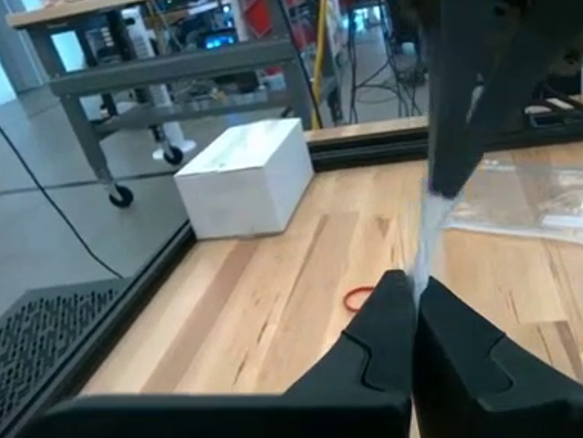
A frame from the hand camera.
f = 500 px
Can you tell how far point (x=107, y=230) is from the camera? Tell me briefly.
Looks like 263.0 cm.
Can you tell how far point (x=254, y=140) is from the camera? Tell me briefly.
Looks like 58.8 cm.
Can you tell how far point (x=346, y=127) is from the camera? Tell me briefly.
Looks like 77.5 cm.
